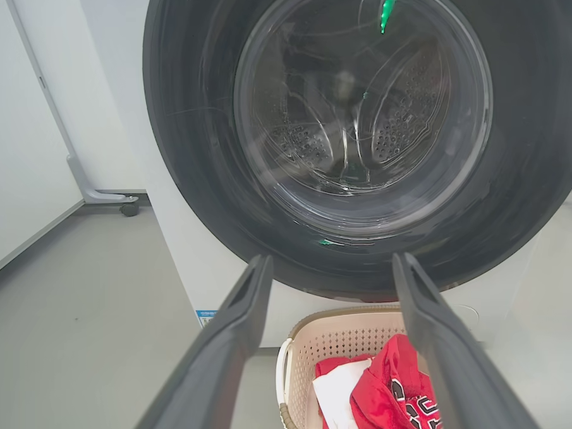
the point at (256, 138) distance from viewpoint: 0.444 meters
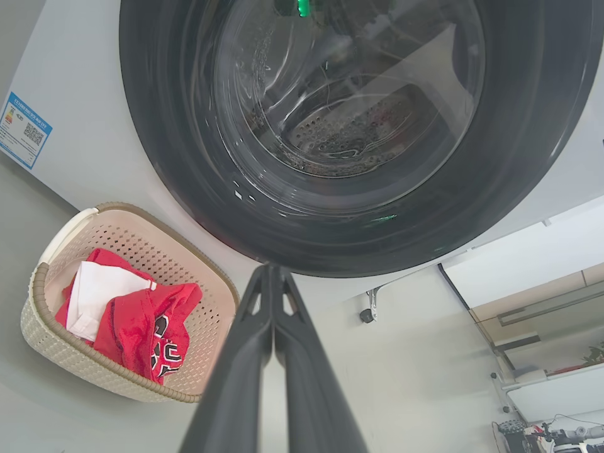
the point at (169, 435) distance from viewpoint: 0.473 meters
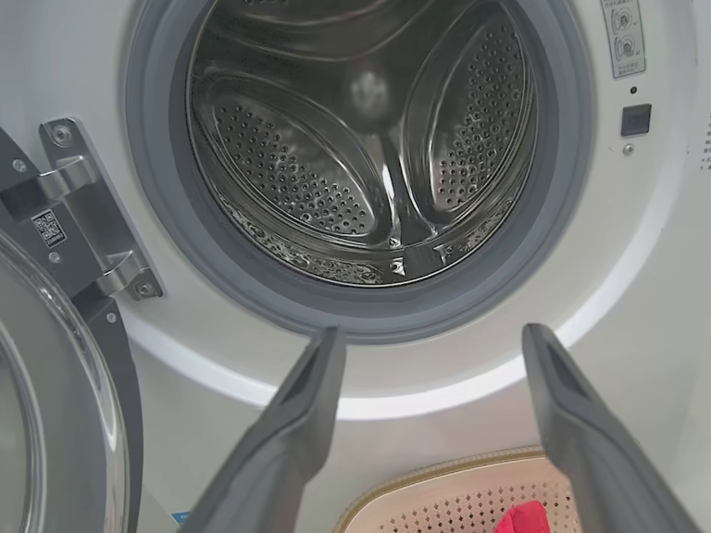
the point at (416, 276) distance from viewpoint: 0.402 meters
